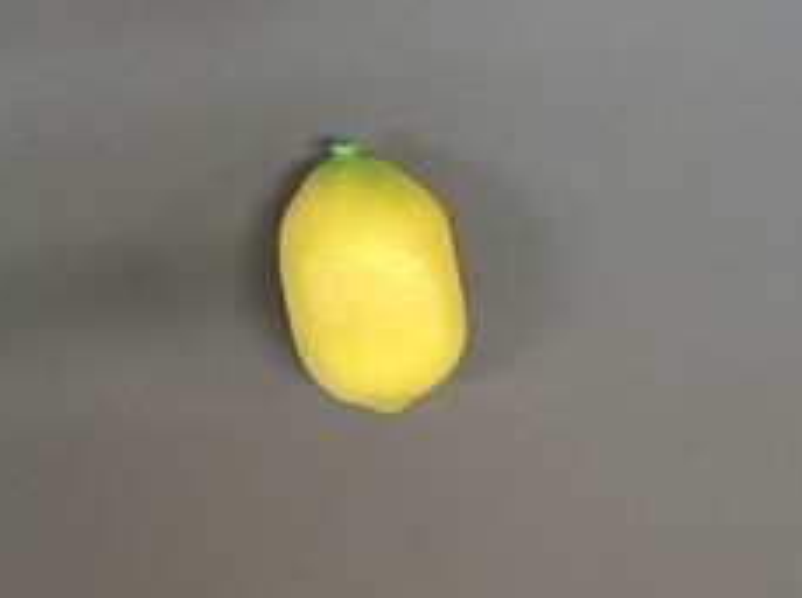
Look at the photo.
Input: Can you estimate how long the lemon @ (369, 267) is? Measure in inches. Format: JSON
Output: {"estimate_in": 3.6}
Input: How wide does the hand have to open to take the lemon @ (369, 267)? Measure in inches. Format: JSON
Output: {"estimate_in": 2.3}
